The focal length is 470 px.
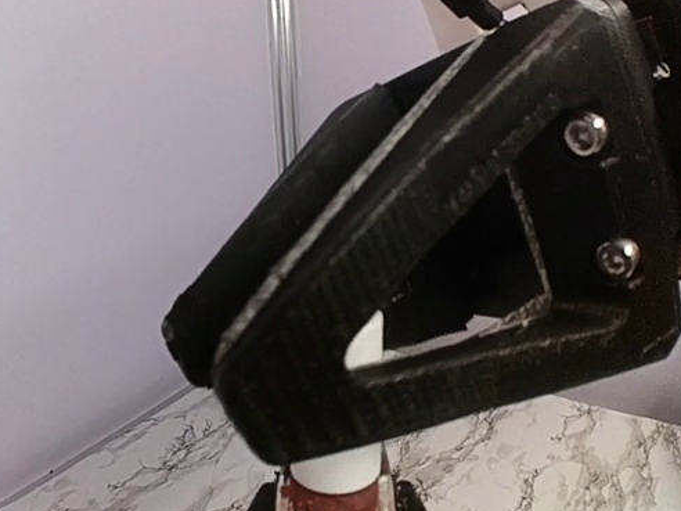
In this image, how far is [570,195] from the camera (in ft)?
0.222

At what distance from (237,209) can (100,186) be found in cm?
25.2

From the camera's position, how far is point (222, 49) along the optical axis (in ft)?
2.161

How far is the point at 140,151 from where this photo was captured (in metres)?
0.580

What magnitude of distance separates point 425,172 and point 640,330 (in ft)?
0.151

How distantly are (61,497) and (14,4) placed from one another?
0.589 m

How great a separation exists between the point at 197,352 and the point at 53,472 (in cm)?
61.4

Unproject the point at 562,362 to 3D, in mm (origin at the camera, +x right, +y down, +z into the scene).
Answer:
(33, 16, 64)

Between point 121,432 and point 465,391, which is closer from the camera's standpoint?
point 465,391

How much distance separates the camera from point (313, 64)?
733 millimetres

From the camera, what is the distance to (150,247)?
62.0cm

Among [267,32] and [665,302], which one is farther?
[267,32]

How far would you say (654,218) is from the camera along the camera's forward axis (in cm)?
6.3

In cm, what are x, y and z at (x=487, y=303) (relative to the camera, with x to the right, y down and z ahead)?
(3.9, 1.3, 12.1)

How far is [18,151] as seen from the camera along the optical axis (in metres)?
0.440

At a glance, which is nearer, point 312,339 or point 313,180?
point 312,339

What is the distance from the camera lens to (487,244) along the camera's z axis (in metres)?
0.113

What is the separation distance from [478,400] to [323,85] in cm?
74.1

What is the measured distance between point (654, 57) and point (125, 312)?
0.649 m

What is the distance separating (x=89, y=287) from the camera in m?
0.548

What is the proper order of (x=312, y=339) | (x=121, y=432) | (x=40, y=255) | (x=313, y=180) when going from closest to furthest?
(x=312, y=339)
(x=313, y=180)
(x=40, y=255)
(x=121, y=432)

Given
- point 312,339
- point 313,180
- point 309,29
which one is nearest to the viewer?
point 312,339

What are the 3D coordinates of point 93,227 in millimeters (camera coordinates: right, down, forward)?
(-316, -36, 540)
